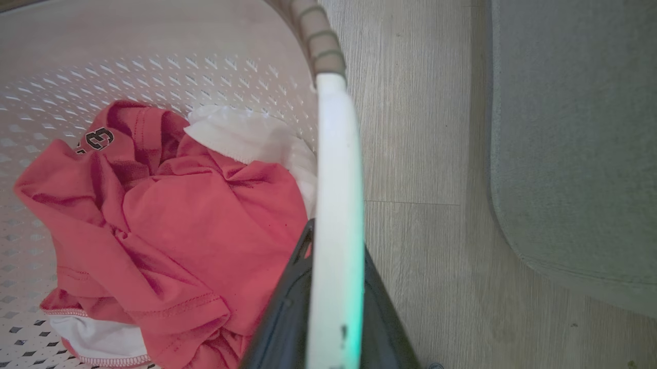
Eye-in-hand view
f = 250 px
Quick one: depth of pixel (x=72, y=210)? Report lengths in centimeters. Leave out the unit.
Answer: 16.5
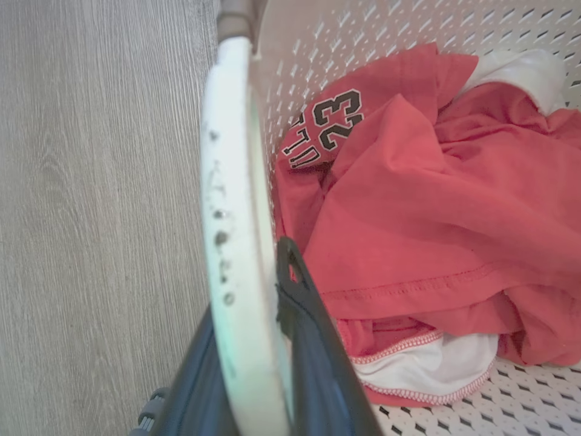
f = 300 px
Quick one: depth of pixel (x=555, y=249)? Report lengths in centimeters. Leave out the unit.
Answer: 14.8
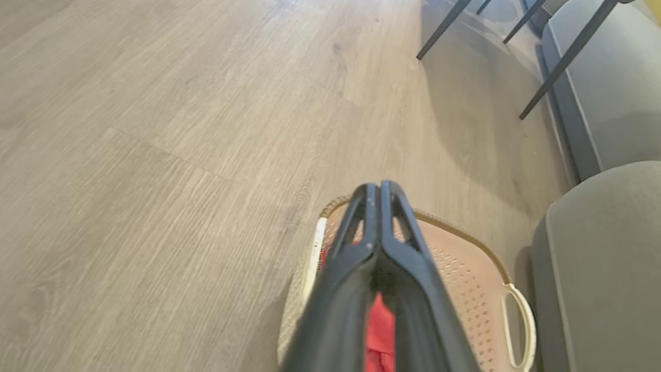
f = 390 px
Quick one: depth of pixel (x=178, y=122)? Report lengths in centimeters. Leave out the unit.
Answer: 64.2
